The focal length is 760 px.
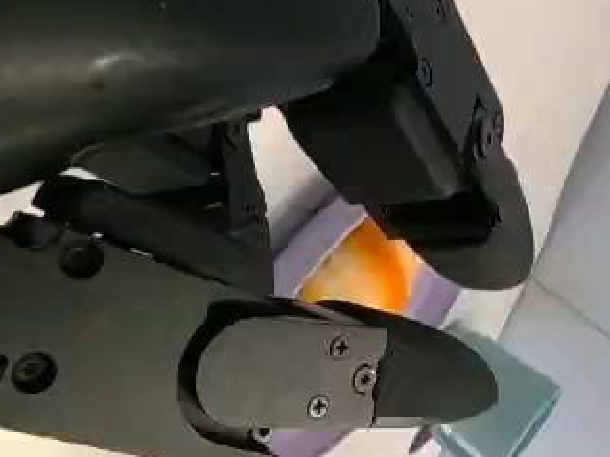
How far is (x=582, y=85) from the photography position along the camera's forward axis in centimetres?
52.9

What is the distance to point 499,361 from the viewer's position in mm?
564

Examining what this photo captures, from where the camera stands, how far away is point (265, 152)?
0.279 metres

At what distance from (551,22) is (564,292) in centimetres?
32.9

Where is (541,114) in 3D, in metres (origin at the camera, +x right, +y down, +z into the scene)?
(0.158, -0.077, 0.494)

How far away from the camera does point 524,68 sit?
422mm

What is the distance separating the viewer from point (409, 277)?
0.350m

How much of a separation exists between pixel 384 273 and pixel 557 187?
1.133ft

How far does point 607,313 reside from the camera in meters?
0.646

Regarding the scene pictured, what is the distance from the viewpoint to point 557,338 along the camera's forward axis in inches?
27.49

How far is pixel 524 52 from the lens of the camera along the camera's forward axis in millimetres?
409

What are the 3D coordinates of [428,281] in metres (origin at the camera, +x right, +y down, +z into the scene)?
(0.075, 0.032, 0.452)
